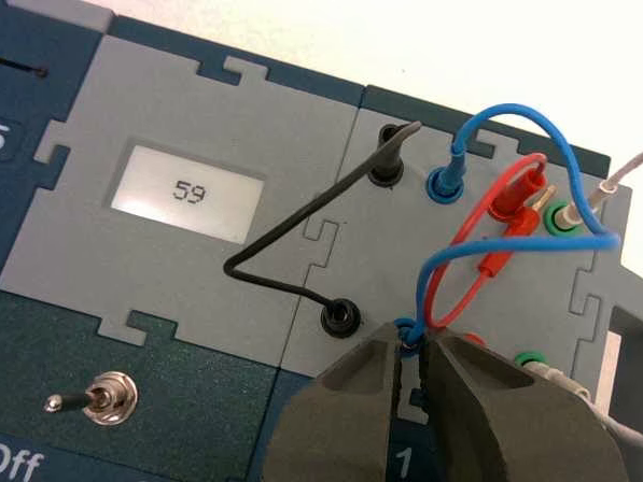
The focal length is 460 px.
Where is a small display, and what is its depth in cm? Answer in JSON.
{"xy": [181, 193], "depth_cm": 16.6}
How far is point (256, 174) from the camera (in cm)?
16.8
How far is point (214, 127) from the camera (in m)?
0.17
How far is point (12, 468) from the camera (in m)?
0.14
